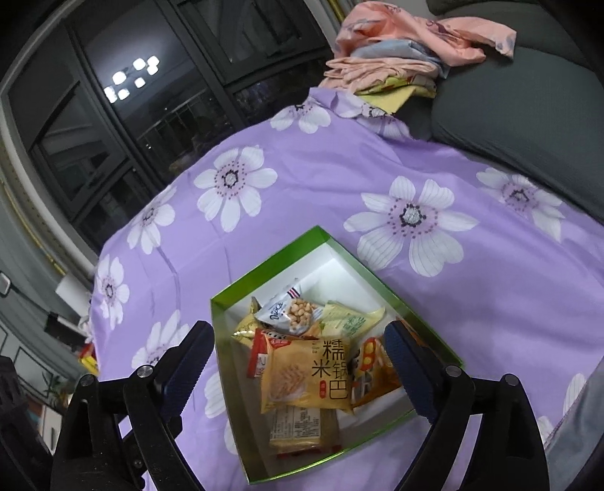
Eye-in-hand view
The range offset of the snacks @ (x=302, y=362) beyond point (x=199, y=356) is four inches.
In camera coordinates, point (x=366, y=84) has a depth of eighteen inches.
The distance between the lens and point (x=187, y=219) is twenty-three inches.
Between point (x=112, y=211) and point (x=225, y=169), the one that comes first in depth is point (x=225, y=169).
